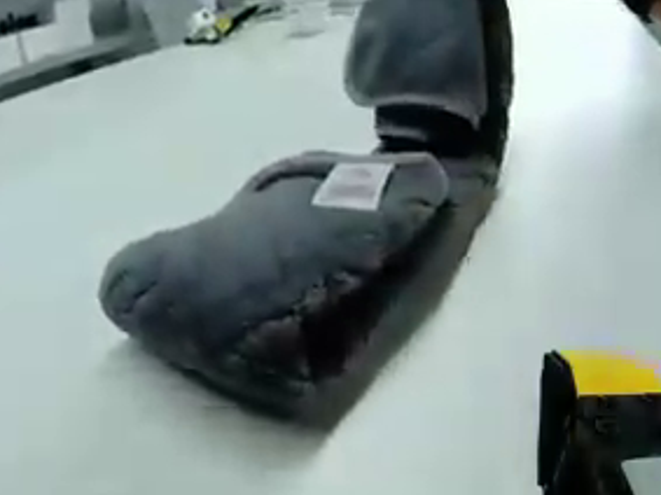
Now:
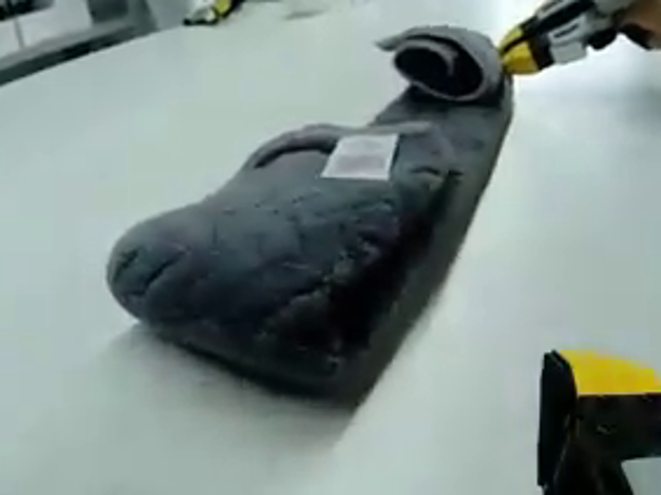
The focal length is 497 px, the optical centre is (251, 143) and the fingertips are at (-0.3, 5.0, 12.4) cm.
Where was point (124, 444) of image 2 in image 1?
[117, 457]
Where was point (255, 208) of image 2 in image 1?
[242, 235]
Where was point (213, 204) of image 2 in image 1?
[205, 227]
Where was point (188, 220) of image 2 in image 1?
[177, 243]
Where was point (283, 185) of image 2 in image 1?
[274, 212]
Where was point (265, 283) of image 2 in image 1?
[241, 309]
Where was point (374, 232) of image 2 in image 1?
[355, 262]
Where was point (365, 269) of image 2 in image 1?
[341, 298]
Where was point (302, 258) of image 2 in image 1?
[281, 285]
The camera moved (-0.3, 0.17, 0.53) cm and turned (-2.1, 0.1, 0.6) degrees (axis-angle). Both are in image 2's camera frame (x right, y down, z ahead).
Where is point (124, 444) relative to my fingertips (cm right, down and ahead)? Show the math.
In image 1: (117, 457)
Lens distortion: too large to triangulate
Estimated depth ~ 15.1 cm
Right of the camera ~ -4.6 cm
Down from the camera ~ 10.9 cm
From the fingertips = (right, down, depth) - fingertips = (-4.6, 10.9, 15.1) - (-0.3, 5.0, 12.4) = (-4.3, 5.9, 2.7) cm
Between the fingers? no
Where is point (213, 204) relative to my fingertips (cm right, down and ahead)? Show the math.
In image 1: (205, 227)
Lens distortion: small
With the camera's turn undone = (205, 227) rotated by (2.1, -0.1, -0.6) degrees = (205, 209)
Shift in x = 205 - 213 = -8 px, too small to triangulate
Estimated depth ~ 21.6 cm
Right of the camera = (x - centre x) * depth / focal length = (213 - 251) * 21.6 / 497 = -1.7 cm
Down from the camera = (y - centre y) * depth / focal length = (204 - 143) * 21.6 / 497 = 2.7 cm
From the fingertips = (right, down, depth) - fingertips = (-1.7, 2.7, 21.6) - (-0.3, 5.0, 12.4) = (-1.4, -2.3, 9.2) cm
Between the fingers? no
